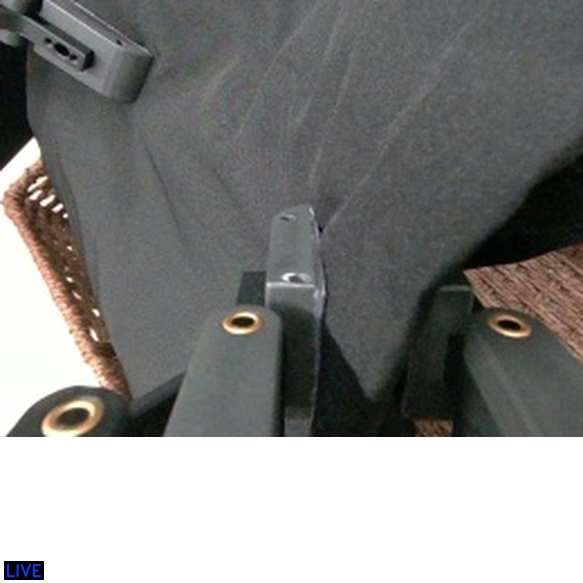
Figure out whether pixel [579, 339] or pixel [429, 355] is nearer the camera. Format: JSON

{"value": "pixel [429, 355]"}

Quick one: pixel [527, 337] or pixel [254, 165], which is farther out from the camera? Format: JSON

{"value": "pixel [254, 165]"}

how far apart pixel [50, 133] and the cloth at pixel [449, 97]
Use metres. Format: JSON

{"value_m": 0.187}

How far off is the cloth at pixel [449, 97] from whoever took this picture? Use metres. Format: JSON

{"value_m": 0.073}

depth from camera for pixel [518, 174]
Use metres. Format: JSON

{"value_m": 0.064}

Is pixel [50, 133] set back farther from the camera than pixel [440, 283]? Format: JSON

{"value": true}

